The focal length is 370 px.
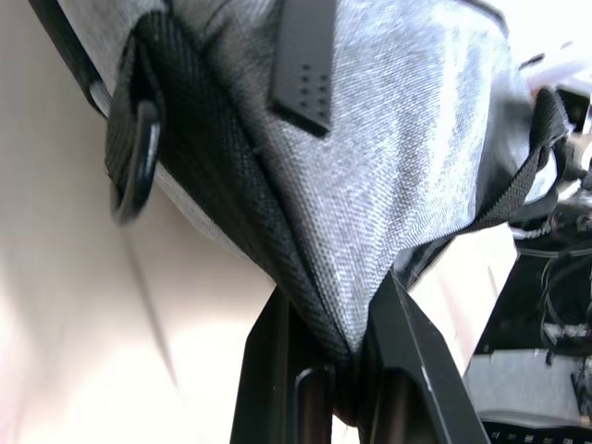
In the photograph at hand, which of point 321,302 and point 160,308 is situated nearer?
point 321,302

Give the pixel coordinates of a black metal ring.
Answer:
(137,156)

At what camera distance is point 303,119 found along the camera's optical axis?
0.200 ft

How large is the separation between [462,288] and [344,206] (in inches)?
13.69

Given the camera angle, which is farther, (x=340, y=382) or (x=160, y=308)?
(x=160, y=308)

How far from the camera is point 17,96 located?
4.64 inches

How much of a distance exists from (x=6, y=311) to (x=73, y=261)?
0.074 ft

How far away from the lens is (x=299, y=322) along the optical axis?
64mm

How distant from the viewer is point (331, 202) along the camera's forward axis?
0.061m

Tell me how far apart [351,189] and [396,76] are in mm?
38

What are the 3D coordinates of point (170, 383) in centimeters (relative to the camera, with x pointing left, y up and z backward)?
(4.9, -6.3, -14.0)

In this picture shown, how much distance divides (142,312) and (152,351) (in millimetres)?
15

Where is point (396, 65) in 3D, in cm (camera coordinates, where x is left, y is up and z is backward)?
(-2.4, 3.7, -8.7)

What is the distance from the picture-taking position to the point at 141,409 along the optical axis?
0.432 feet

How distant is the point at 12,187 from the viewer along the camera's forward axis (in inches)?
4.38

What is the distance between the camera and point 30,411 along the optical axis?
0.362 feet

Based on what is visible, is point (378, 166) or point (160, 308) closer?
point (378, 166)

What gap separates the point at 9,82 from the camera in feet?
0.385
